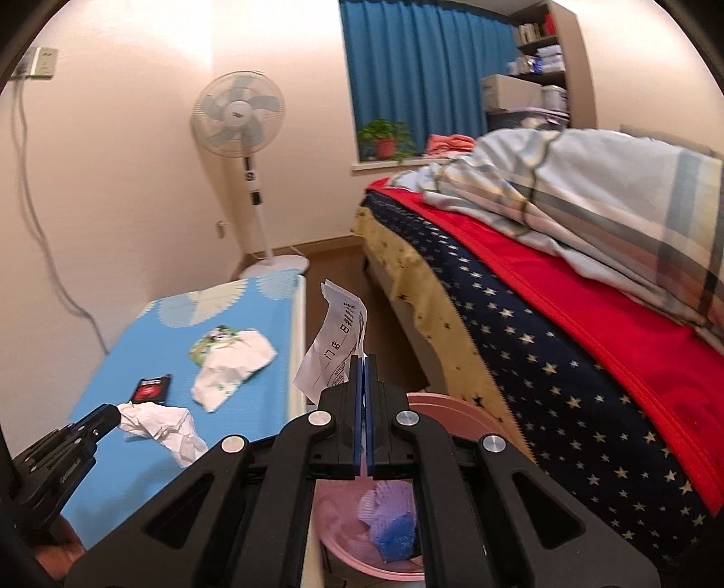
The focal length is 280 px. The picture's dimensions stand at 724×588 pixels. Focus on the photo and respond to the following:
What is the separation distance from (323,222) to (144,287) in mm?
1162

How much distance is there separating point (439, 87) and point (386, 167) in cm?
112.3

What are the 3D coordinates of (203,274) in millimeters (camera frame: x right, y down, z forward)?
(-661, -95, 1028)

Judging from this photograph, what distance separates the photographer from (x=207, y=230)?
3.639 feet

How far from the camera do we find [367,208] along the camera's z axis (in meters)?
1.049

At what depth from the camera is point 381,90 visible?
5.768ft

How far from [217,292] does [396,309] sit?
1.572 feet

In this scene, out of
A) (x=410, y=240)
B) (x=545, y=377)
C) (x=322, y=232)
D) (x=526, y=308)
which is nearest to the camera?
(x=545, y=377)

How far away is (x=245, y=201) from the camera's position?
4.801ft

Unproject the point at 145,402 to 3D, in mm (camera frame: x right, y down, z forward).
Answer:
(-324, 157, 300)

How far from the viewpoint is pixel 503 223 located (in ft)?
1.295

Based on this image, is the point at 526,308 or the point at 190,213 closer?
the point at 526,308

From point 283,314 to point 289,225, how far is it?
48.02 inches

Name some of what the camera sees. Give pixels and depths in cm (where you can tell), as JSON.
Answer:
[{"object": "pink bin", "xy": [448, 414], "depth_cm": 34.5}, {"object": "bed", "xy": [566, 362], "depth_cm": 18.6}, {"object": "tissue", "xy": [159, 425], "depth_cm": 17.2}, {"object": "printed paper slip", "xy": [333, 344]}, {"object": "worktop", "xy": [136, 471]}]

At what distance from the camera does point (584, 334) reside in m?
0.185

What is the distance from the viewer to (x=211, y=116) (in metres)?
0.921

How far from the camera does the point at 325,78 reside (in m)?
1.189

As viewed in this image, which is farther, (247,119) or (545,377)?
(247,119)
